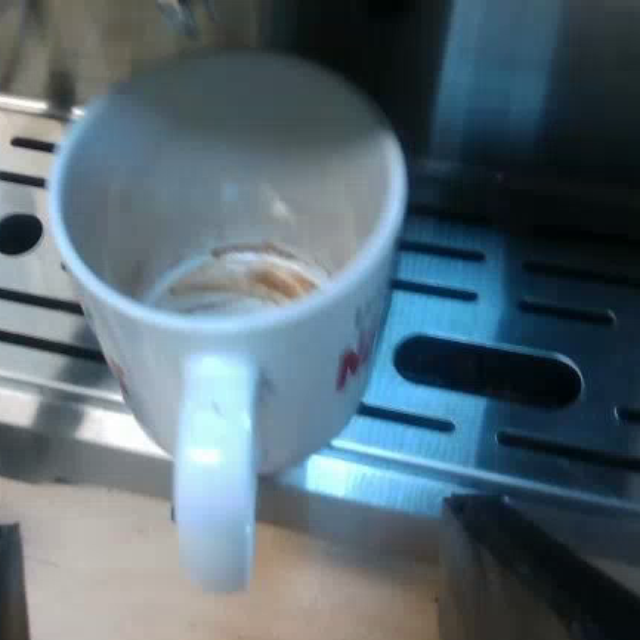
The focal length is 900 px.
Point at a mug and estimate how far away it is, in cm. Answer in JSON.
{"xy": [253, 158], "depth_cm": 25.0}
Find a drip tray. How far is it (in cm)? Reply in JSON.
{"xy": [522, 383], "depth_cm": 28.2}
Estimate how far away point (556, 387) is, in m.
0.28
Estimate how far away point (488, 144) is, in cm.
30.0
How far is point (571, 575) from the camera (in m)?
0.09
